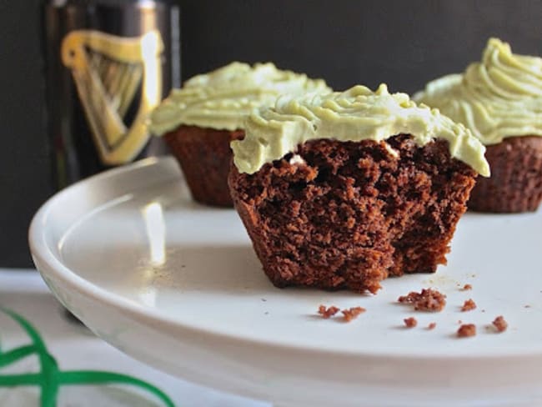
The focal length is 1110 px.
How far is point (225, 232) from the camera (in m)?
0.357
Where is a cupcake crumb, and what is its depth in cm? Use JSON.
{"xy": [425, 300], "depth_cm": 28.5}
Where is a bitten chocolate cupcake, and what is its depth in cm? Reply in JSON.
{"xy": [352, 188], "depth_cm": 29.6}
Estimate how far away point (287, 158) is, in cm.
29.5
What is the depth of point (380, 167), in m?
0.297
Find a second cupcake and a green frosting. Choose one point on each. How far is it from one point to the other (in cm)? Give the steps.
Second cupcake: at (220, 119), depth ≈ 37.8 cm
Green frosting: at (348, 127), depth ≈ 29.3 cm
Gap in the image plane ≈ 3.9 cm
Depth gap = 37.8 - 29.3 = 8.5 cm
Straight-line distance = sqrt(gap in the image plane^2 + depth gap^2) = sqrt(3.9^2 + 8.5^2) = 9.4 cm
